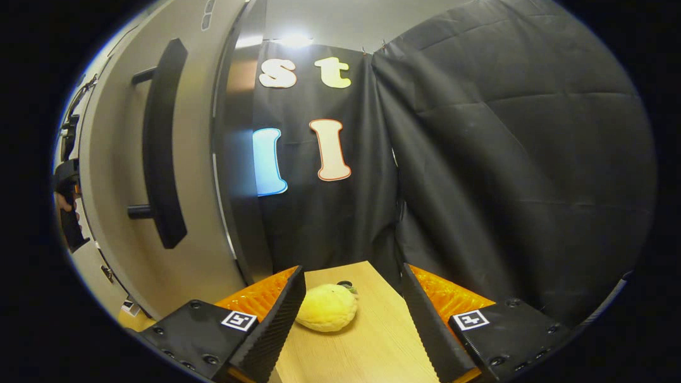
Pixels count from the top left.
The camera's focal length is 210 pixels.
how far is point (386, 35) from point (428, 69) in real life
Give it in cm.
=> Roughly 64.4cm in a straight line.
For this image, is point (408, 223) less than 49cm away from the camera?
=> no
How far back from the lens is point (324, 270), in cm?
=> Maybe 81.9cm.
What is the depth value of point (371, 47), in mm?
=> 1074mm, roughly.
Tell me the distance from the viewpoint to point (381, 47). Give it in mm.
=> Roughly 1003mm.
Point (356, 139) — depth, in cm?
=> Around 96.1cm.
